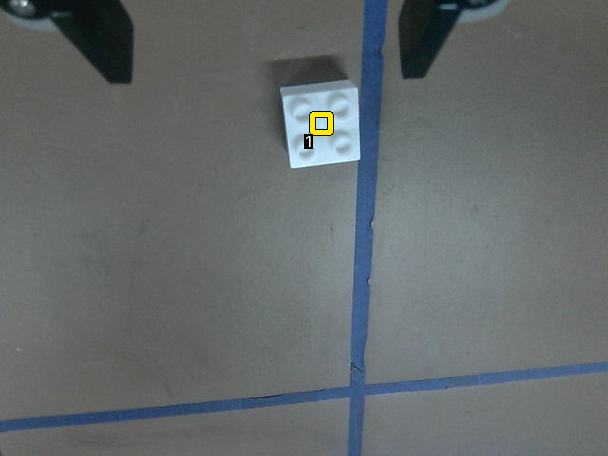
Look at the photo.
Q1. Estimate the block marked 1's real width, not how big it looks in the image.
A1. Approximately 3.2 centimeters.

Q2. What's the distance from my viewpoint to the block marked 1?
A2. Approximately 18.9 centimeters.

